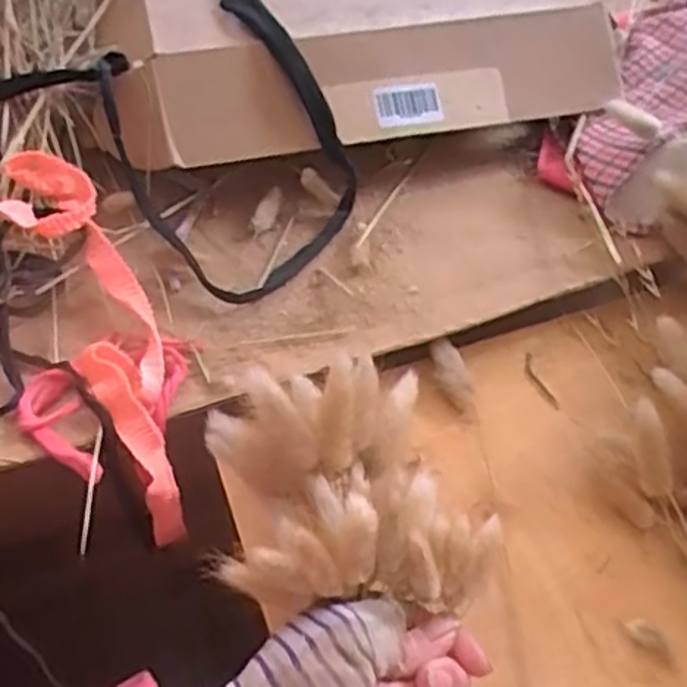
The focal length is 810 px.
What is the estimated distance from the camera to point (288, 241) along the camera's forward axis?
22.30 inches

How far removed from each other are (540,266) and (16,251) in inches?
13.57

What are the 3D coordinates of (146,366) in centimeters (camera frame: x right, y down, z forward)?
(-11.4, 1.3, 47.2)

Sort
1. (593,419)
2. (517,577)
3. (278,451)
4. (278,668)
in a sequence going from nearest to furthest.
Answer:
(278,668), (278,451), (517,577), (593,419)

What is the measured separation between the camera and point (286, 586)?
35.3 cm

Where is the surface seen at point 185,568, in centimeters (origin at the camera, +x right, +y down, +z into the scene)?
(-13.4, 19.1, 70.1)

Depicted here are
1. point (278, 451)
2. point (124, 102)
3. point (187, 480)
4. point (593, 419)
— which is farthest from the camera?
point (187, 480)

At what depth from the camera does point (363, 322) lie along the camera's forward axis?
50.9 centimetres

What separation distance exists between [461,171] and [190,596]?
459mm

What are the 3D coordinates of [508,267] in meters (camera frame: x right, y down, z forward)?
(0.110, -0.050, 0.539)

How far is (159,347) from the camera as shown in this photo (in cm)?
48.1

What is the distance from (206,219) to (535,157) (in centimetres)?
25.1

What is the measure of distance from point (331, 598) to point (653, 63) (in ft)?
1.574

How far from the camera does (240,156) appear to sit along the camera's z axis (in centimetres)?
56.9

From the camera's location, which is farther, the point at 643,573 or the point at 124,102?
the point at 124,102

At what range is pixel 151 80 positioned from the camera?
56.2cm

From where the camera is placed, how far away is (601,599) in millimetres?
422

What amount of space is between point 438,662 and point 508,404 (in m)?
0.186

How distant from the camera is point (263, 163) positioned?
57.5 centimetres

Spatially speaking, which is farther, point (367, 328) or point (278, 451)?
point (367, 328)

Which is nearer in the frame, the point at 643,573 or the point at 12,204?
the point at 643,573

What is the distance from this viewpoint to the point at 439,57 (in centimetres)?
57.4

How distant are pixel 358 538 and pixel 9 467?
0.213m
